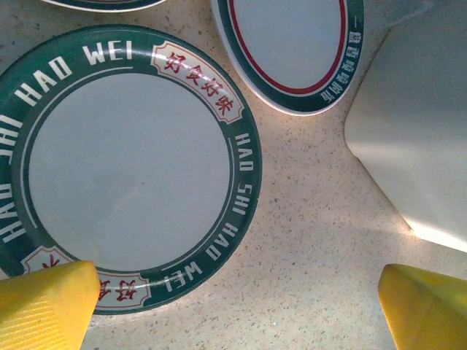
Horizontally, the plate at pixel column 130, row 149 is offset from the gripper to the left.
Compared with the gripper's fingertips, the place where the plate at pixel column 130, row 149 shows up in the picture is higher.
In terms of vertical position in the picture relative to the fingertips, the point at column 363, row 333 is further down.
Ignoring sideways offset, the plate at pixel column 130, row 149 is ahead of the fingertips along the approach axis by 10.5 cm.
